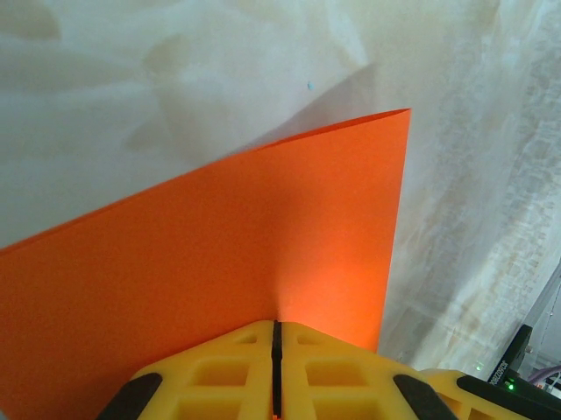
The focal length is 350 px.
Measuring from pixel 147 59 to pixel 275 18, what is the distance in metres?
0.028

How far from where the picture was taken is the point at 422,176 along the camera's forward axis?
0.422ft

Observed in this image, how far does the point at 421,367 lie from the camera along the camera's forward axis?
0.649 feet

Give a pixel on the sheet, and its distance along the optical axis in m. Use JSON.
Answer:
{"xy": [219, 254], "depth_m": 0.073}

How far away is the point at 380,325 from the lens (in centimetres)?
14.2

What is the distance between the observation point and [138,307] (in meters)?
0.065

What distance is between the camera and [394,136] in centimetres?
10.2

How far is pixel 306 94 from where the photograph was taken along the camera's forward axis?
0.257ft

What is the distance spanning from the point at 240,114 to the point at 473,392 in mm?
131

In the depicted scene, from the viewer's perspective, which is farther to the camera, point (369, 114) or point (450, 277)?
point (450, 277)

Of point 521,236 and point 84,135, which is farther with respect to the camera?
point 521,236

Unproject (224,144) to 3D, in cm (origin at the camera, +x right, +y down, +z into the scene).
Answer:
(-1.0, -1.3, 6.8)

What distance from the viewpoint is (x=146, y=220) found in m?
0.061

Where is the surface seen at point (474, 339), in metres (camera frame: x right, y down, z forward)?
(0.158, 0.101, 0.270)

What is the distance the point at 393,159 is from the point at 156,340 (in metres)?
0.082

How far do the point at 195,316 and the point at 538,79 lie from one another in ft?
0.729

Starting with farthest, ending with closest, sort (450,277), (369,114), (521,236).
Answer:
(521,236) → (450,277) → (369,114)

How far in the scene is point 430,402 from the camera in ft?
0.183
